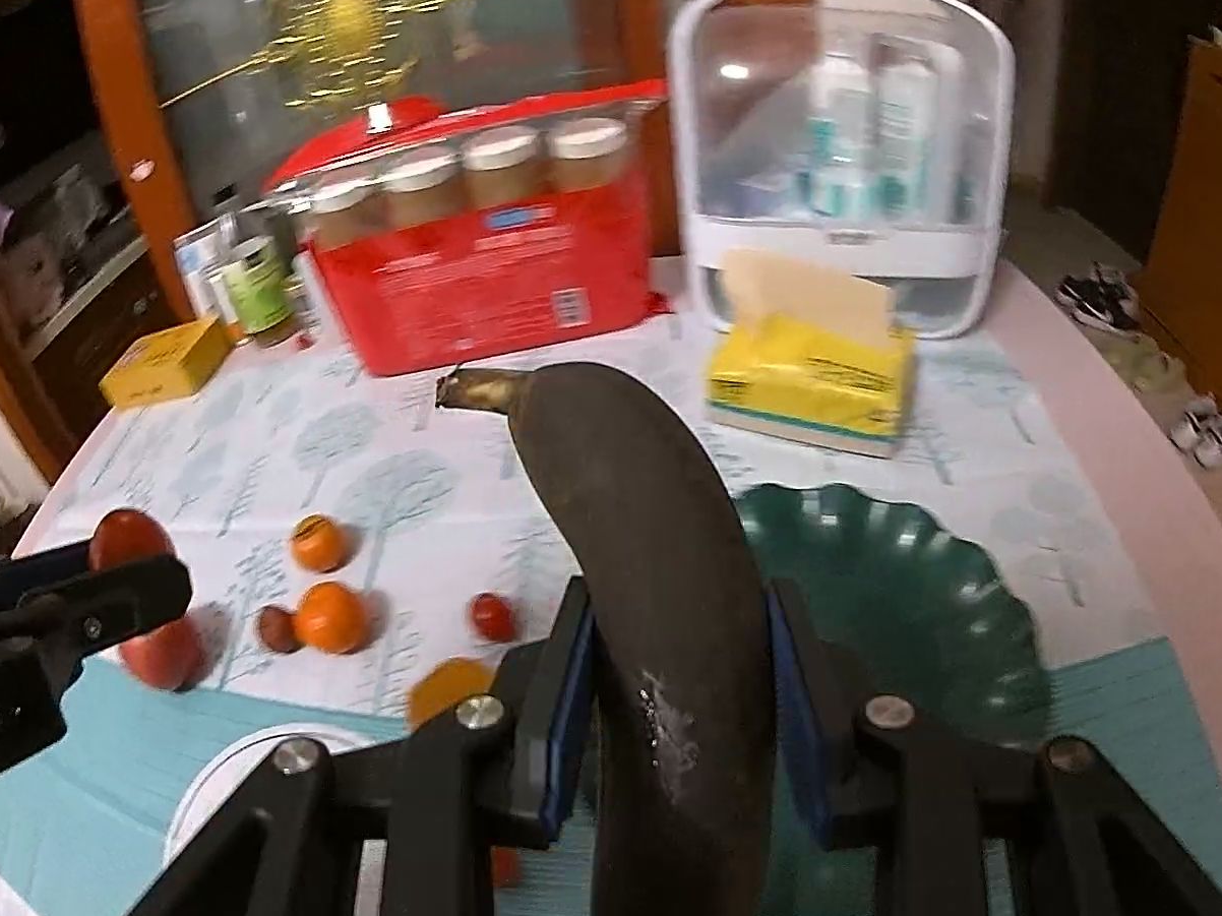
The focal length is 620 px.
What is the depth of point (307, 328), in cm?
62.1
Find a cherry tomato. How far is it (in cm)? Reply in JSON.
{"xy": [489, 610], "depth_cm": 31.6}
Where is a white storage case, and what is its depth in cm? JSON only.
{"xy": [743, 64], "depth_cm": 40.4}
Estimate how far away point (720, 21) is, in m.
0.38
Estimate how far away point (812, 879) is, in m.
0.21
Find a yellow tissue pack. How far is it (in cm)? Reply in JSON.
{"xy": [783, 376], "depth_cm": 40.3}
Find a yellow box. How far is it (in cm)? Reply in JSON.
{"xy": [173, 362], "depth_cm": 53.2}
